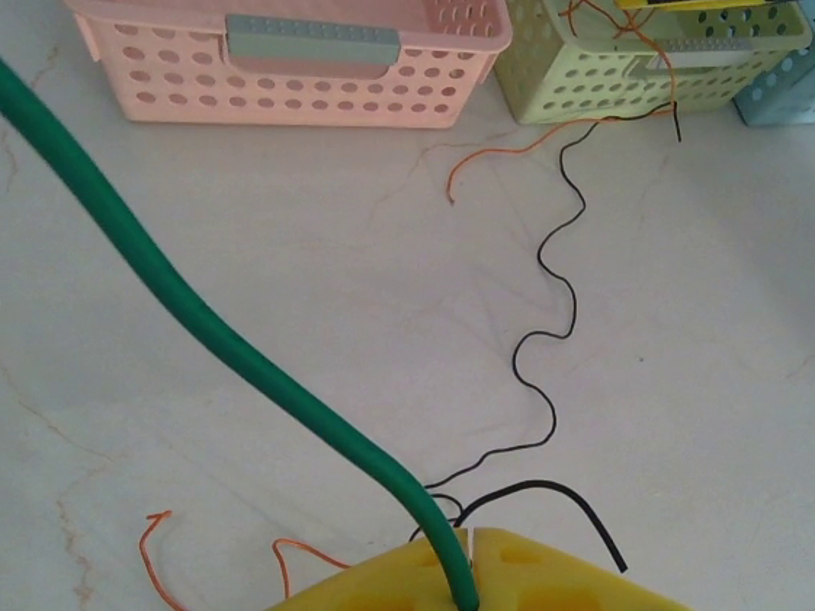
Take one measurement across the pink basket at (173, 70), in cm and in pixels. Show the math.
Physical size ≈ 19.2 cm
Edge pixels: (103, 63), (493, 63)
Apparent size = 493 − 103 = 390 px
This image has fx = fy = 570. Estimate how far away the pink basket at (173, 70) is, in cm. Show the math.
Distance = focal length × physical size ÷ apparent size = 570 × 19.2 ÷ 390 = 28.1 cm
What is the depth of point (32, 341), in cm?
26.2
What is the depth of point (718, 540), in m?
0.337
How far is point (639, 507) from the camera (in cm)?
32.8
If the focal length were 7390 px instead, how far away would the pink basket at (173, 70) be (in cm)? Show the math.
Distance = focal length × physical size ÷ apparent size = 7390 × 19.2 ÷ 390 = 363.8 cm
